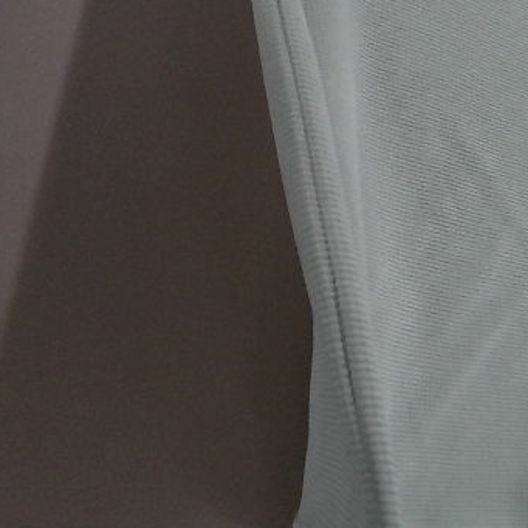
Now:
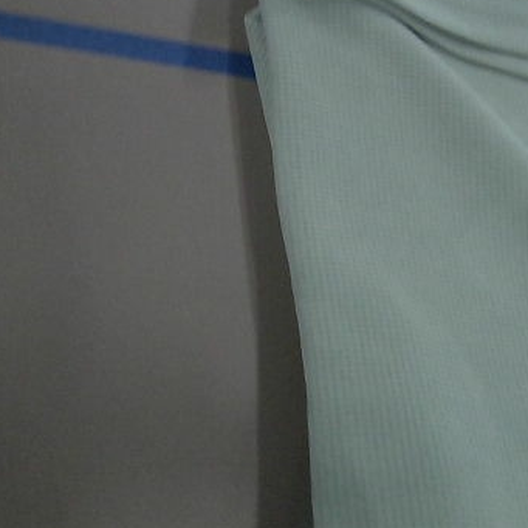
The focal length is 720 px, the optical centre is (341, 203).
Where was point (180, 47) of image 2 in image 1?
out of view
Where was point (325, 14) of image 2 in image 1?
out of view
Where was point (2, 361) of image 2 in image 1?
out of view
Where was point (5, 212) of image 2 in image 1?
out of view
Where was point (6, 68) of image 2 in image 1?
out of view
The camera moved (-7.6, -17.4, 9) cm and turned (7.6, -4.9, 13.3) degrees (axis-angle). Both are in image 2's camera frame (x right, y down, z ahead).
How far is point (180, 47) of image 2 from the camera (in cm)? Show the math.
Same point in image 1: out of view, so can't triangulate
Depth by eye ≈ 24.5 cm
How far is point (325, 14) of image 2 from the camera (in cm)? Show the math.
Same point in image 1: out of view, so can't triangulate
Depth by eye ≈ 26.4 cm
